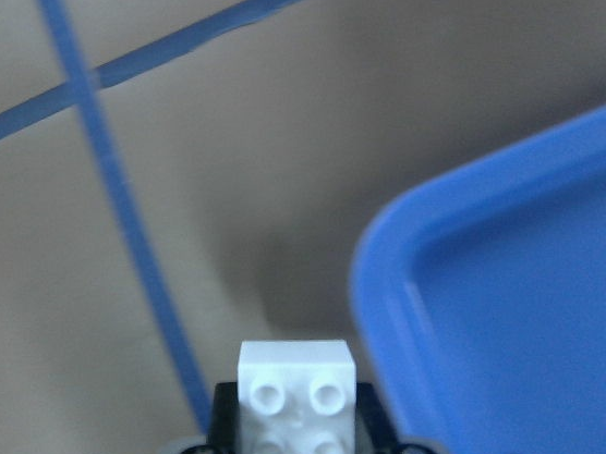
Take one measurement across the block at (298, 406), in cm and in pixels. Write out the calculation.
Real span ~ 3.2 cm
Edges: (240, 406), (354, 406)
Span in pixels = 354 - 240 = 114 px
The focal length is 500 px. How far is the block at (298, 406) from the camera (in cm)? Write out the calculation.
Depth = focal length * real span / span in pixels = 500 * 3.2 / 114 = 14.0 cm
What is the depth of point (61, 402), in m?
0.23
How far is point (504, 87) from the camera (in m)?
0.20
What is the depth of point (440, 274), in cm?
21.0
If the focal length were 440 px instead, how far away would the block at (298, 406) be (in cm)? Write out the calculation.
Depth = focal length * real span / span in pixels = 440 * 3.2 / 114 = 12.4 cm
